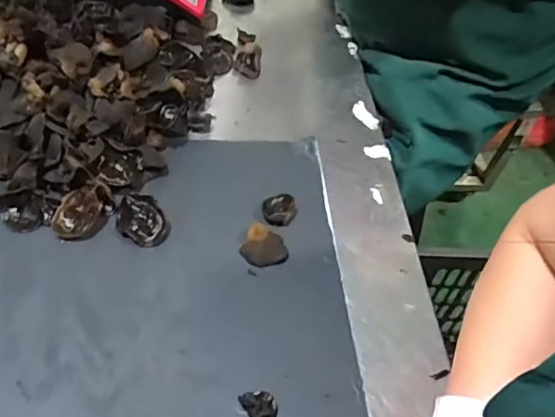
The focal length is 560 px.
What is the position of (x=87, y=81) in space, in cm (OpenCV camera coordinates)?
(-19.8, -13.2, 58.0)

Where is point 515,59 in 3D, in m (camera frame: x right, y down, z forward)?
(0.306, -0.192, 0.714)

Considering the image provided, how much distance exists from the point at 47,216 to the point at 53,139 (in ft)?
0.267

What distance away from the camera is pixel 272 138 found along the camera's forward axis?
62.4 cm

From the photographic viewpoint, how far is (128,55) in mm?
622

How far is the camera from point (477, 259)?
830 mm

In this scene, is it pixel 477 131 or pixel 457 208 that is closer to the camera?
pixel 477 131

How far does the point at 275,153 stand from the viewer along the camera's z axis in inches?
23.68

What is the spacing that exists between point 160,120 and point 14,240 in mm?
178

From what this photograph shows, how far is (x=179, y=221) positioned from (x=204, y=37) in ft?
1.083

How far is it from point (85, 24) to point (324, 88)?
0.977 ft

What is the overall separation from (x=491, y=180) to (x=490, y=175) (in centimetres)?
1.8

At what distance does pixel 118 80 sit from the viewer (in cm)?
62.0

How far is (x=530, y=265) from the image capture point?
14.21 inches

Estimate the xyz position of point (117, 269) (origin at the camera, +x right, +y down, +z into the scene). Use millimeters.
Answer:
(-137, 53, 476)

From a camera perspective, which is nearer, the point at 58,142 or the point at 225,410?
the point at 225,410

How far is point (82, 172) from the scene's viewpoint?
51.0 cm

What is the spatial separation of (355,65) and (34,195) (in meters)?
0.430

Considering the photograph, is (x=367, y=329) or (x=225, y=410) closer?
(x=225, y=410)

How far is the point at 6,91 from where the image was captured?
1.891ft

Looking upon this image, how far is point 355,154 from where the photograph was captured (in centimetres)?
61.1

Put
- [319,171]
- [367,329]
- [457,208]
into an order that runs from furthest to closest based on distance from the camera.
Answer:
[457,208]
[319,171]
[367,329]

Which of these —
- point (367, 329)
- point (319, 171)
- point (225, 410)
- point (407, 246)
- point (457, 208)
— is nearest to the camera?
point (225, 410)
